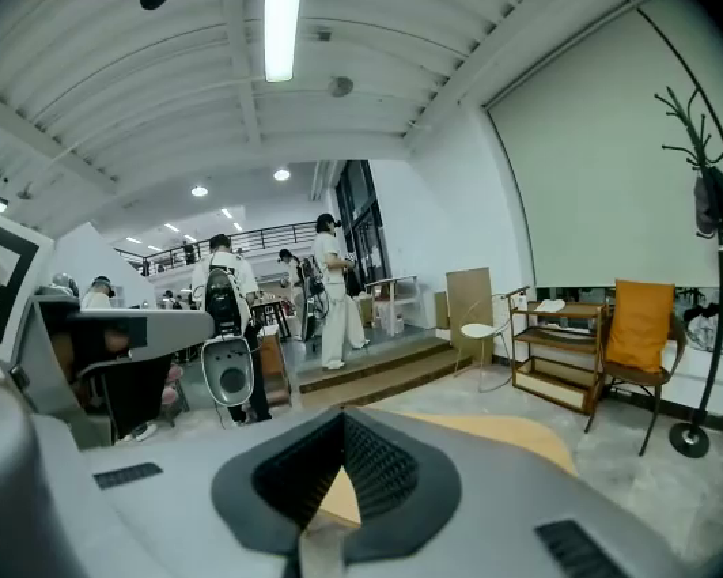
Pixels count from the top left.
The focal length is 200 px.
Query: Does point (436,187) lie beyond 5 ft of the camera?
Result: yep
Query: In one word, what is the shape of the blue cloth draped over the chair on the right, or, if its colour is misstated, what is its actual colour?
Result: Orange
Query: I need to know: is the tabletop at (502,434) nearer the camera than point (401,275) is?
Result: yep
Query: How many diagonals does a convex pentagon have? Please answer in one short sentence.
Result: A convex pentagon has five diagonals.
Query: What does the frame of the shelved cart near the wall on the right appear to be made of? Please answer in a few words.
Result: Brown wood
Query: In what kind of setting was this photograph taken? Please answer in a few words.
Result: A large indoor workshop-like space
